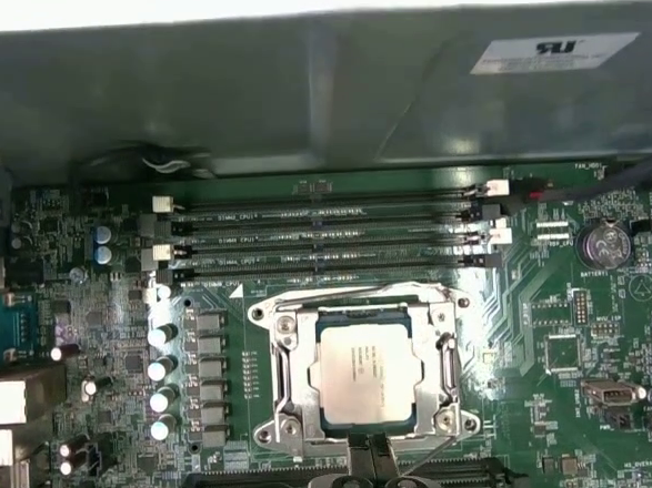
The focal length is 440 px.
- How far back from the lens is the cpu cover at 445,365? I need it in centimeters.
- 19.5 cm
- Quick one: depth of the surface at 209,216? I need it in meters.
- 0.199 m
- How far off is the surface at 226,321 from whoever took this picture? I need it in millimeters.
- 199 mm
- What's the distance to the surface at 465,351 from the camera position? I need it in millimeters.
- 202 mm
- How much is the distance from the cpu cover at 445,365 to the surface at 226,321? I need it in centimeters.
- 10.1 cm
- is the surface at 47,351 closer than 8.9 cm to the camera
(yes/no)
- no
